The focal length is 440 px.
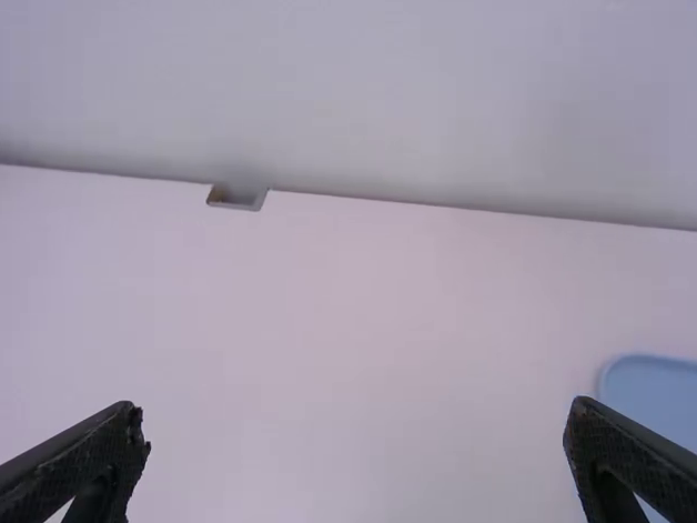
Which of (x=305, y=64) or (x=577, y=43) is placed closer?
(x=577, y=43)

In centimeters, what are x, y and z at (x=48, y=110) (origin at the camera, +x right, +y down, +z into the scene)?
(-34.2, -17.2, 49.4)

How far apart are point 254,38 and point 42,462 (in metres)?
0.377

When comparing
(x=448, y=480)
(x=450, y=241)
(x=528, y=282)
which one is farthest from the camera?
(x=450, y=241)

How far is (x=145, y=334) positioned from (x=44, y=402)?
0.095 metres

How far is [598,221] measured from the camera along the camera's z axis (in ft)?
1.473

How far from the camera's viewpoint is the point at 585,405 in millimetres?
87

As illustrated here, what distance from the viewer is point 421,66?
359 mm

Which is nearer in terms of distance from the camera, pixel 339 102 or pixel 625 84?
pixel 625 84

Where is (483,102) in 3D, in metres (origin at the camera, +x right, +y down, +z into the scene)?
(0.116, -0.137, 0.373)

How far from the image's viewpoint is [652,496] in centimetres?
6.7

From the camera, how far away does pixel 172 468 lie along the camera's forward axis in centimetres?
33.0

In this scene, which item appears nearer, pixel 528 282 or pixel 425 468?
pixel 425 468

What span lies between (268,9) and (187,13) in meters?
0.074

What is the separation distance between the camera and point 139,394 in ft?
1.195

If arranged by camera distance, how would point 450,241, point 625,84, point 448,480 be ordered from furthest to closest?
point 450,241
point 625,84
point 448,480

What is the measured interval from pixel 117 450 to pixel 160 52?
0.411 meters

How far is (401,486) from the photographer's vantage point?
31.1cm

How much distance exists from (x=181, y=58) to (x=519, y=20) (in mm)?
292

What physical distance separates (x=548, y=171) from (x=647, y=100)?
96mm

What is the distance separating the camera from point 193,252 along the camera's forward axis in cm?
44.3

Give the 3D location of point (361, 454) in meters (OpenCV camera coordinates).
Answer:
(0.010, 0.145, 0.325)

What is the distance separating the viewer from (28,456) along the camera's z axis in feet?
0.224
